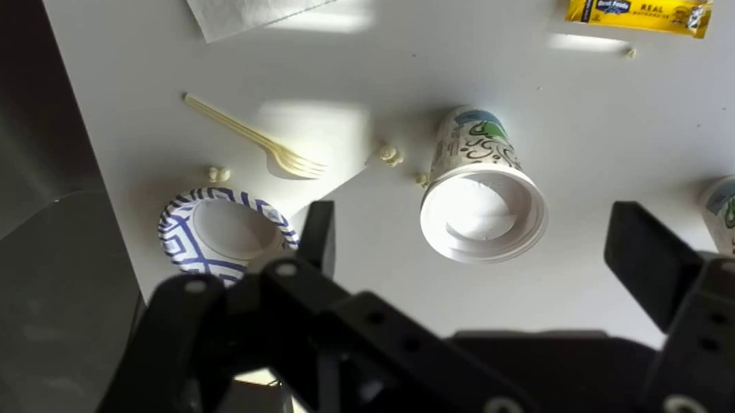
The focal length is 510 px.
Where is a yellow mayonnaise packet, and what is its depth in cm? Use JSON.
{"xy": [640, 10], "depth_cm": 38.8}
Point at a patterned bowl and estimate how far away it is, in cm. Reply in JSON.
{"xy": [187, 240], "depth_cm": 56.8}
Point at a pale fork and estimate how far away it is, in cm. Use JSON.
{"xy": [291, 160], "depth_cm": 49.9}
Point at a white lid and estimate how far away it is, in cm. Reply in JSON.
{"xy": [481, 213], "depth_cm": 39.0}
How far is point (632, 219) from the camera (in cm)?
14.4
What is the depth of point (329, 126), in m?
0.486
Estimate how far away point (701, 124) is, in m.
0.450
